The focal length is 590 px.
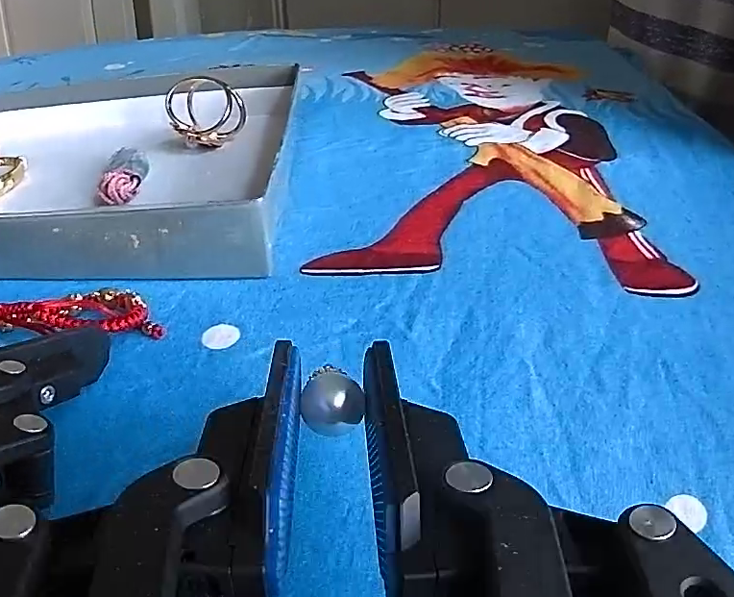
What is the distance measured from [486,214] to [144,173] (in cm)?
16.2

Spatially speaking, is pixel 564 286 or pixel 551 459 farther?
pixel 564 286

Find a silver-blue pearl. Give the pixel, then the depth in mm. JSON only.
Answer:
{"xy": [332, 407], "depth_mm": 114}

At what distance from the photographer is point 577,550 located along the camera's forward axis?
0.228 ft

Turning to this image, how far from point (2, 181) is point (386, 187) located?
8.05 inches

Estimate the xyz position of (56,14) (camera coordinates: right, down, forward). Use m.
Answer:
(-0.570, -0.506, 0.887)

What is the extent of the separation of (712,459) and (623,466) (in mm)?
28

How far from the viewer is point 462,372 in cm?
17.7

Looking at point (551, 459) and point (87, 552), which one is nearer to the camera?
point (87, 552)

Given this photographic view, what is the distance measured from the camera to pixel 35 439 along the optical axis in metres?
0.103

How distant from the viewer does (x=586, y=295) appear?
204 mm

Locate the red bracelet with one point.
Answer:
[57,316]

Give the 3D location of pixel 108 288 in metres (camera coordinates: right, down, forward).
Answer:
(-0.093, -0.002, 0.200)

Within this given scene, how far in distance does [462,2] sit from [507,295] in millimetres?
727

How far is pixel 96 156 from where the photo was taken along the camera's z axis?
0.303 meters

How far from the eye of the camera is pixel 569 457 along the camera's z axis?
150 mm

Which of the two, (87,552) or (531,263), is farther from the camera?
(531,263)

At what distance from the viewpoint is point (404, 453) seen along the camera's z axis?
0.267 feet

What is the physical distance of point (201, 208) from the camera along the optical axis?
7.70 inches
